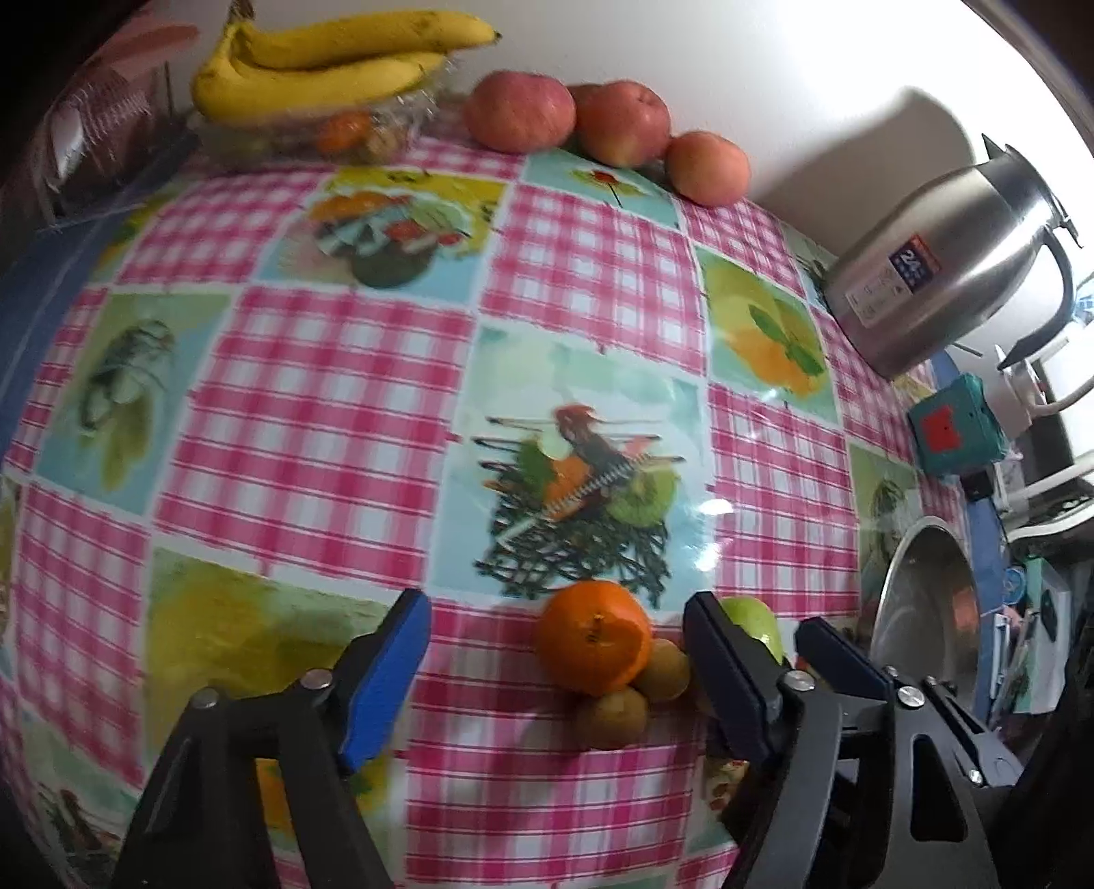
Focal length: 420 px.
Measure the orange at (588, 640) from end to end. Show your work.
Real size ≈ 3.8 cm
Edges: (541, 664), (645, 612)
Size in pixels = √((645 - 541)² + (664 - 612)²) = 116 px
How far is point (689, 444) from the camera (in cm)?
19.3
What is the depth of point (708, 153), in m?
0.231
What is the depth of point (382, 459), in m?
0.151
